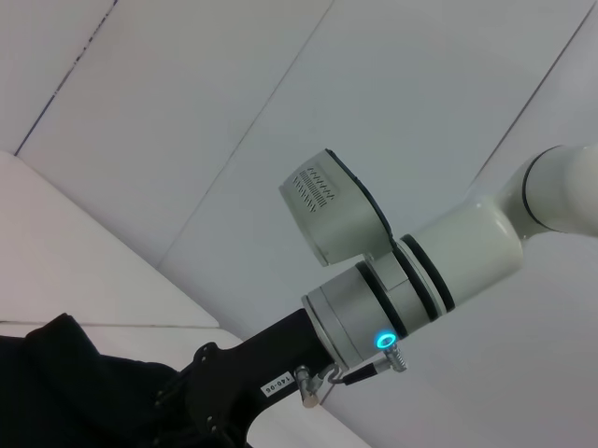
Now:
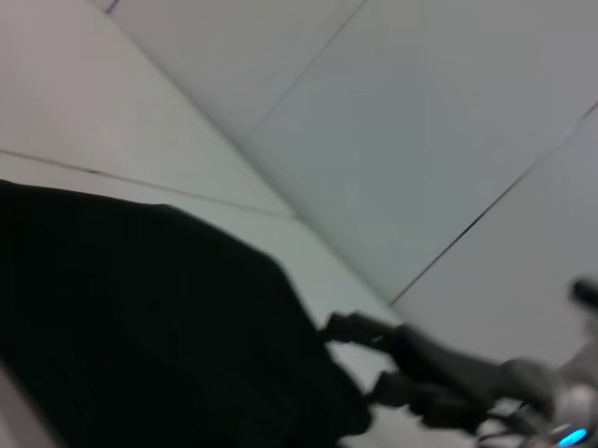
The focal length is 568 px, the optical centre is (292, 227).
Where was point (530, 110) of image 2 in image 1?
[417, 195]
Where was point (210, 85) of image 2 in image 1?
[123, 211]
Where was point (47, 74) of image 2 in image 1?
out of view
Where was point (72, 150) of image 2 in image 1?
out of view
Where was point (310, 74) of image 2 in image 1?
[218, 188]
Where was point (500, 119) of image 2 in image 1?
[393, 206]
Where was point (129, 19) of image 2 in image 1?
[36, 160]
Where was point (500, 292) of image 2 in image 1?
[426, 367]
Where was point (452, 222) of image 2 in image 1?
hidden
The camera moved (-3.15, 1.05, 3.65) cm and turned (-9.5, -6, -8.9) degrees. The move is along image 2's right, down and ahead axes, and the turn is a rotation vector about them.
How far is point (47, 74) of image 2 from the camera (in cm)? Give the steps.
In image 1: out of view, so can't triangulate
Depth ≈ 60.5 cm
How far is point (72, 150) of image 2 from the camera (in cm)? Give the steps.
In image 1: out of view, so can't triangulate
Depth ≈ 50.5 cm
